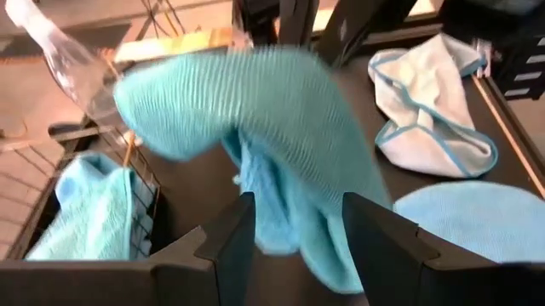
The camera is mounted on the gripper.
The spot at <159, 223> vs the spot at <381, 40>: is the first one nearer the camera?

Yes.

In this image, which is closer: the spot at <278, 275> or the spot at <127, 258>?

The spot at <127, 258>.

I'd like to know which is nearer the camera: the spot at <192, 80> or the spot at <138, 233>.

The spot at <192, 80>.

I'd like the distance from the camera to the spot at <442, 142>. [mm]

356 mm.

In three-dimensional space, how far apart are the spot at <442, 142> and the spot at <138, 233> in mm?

411 mm.

